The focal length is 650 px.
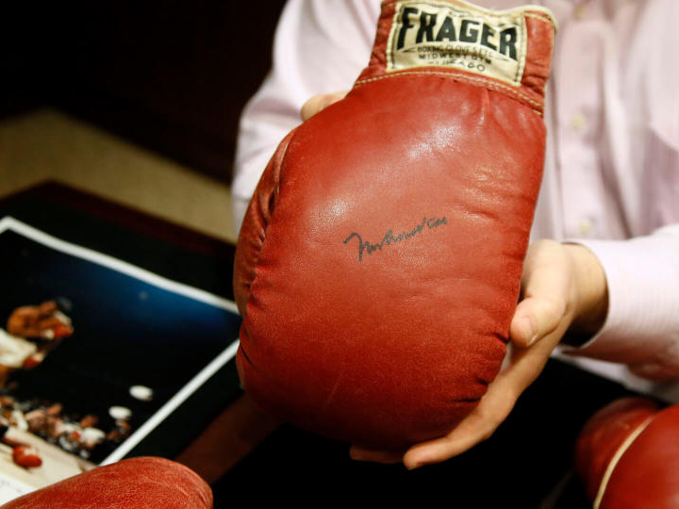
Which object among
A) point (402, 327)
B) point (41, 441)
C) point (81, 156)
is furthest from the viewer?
point (81, 156)

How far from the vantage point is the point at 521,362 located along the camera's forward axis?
49 cm

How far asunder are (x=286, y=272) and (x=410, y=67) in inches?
7.0

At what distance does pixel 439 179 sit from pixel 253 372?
17cm

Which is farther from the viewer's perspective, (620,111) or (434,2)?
(620,111)

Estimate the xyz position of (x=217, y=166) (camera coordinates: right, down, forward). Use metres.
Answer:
(-0.31, -0.23, 1.69)

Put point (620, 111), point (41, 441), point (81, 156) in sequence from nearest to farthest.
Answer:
1. point (41, 441)
2. point (620, 111)
3. point (81, 156)

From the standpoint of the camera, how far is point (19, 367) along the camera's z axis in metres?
0.59

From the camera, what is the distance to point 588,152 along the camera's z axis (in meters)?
0.74

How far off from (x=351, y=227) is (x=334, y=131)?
75mm

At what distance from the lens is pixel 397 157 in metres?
0.42

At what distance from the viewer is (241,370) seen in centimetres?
44

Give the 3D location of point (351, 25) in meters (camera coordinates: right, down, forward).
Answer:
(0.01, -0.26, 0.75)

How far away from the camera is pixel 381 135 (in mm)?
427

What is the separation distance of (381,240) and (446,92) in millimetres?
119

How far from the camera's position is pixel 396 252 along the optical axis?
1.31ft

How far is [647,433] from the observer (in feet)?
1.54

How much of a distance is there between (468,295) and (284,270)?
0.12 meters

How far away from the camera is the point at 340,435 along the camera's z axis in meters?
0.44

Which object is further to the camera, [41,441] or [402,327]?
[41,441]

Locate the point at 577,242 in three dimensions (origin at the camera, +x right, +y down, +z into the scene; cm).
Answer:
(21, -1, 58)

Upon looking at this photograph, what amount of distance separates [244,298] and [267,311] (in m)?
0.05

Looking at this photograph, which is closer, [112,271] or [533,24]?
[533,24]
